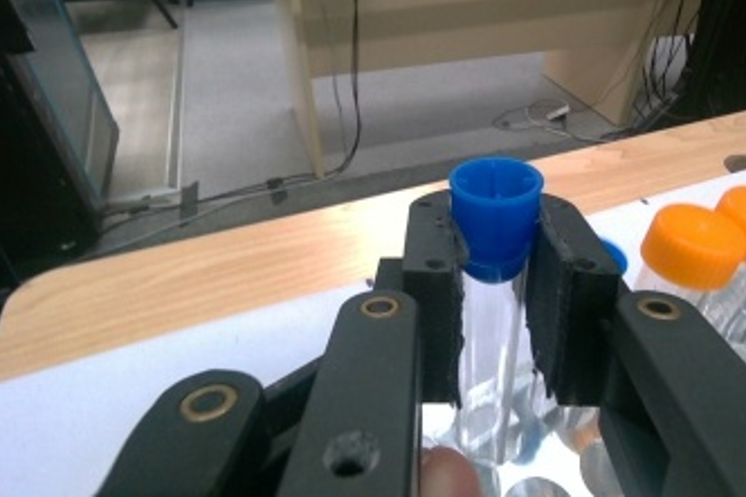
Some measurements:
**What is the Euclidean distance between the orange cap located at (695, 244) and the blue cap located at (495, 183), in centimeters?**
The distance is about 5 centimeters.

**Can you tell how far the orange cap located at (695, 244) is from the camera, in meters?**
Looks like 0.11 meters.

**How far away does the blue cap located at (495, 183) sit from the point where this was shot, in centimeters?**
Depth: 12 centimeters.

